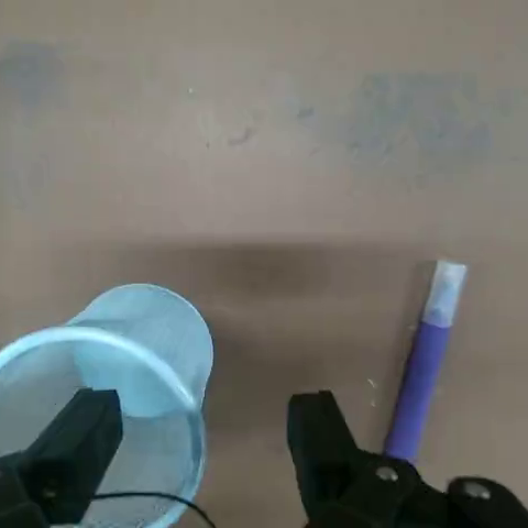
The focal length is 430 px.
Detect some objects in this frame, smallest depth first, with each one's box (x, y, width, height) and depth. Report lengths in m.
white plastic object: [422, 261, 46, 67], 0.235 m
purple marker: [384, 261, 82, 202], 0.236 m

